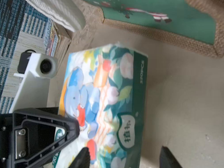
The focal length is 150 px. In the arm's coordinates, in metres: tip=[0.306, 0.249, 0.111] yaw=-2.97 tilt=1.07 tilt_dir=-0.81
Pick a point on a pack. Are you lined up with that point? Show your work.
Pack: at (105, 101)
Spot straight below the gripper: (190, 147)
Error right in the picture: about -0.032 m
Error up in the picture: about 0.037 m
Picture right, in the arm's axes = (cos(yaw), sin(yaw)) = (cos(-2.97), sin(-2.97)) = (-0.985, -0.171)
Picture up, in the arm's axes = (-sin(yaw), cos(yaw)) = (0.171, -0.985)
Move = error right * picture right + error up * picture up = -0.032 * (-0.985, -0.171) + 0.037 * (0.171, -0.985) = (0.038, -0.031) m
New position = tip + move = (0.306, 0.249) + (0.038, -0.031) = (0.344, 0.218) m
Length of the move = sqrt(0.038^2 + (-0.031)^2) = 0.049 m
Lined up (within 0.02 m)? 0.049 >= 0.02, so no
